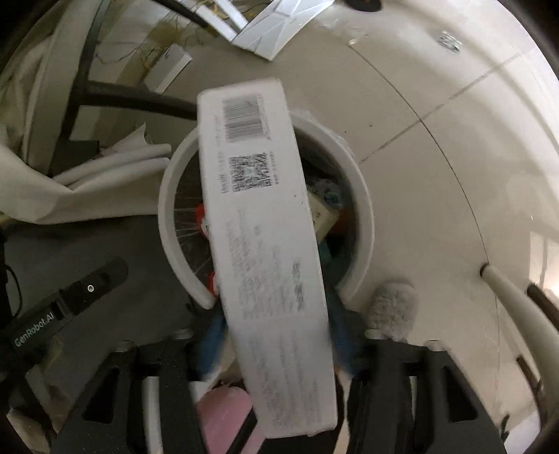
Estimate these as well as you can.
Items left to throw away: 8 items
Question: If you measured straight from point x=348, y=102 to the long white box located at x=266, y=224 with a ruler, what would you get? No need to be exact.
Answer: 38cm

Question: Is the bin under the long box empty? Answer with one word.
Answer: No

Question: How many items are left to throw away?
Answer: 8 items

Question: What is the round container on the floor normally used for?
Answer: It is normally used for holding rubbish.

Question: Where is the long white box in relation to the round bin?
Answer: The long white box is above the open top of the round bin.

